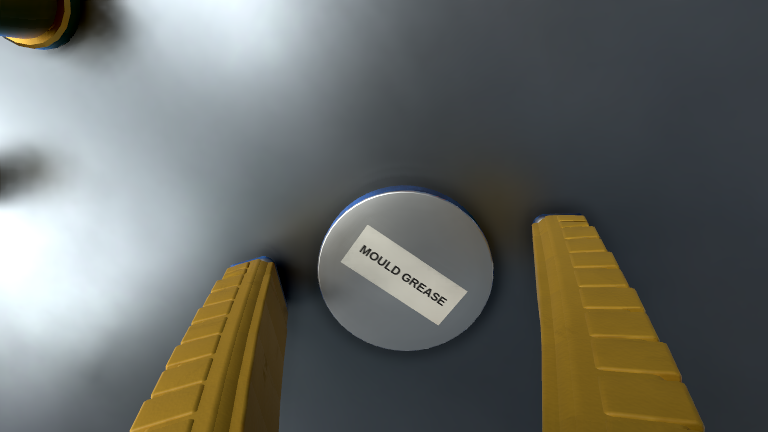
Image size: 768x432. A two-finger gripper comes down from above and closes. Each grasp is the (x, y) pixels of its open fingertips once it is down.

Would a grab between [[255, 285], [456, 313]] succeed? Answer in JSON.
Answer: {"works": false, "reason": "finger_hits_object"}

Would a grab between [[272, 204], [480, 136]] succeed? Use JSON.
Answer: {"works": false, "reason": "slips"}

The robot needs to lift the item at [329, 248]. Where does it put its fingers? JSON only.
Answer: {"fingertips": [[299, 265], [509, 272]]}

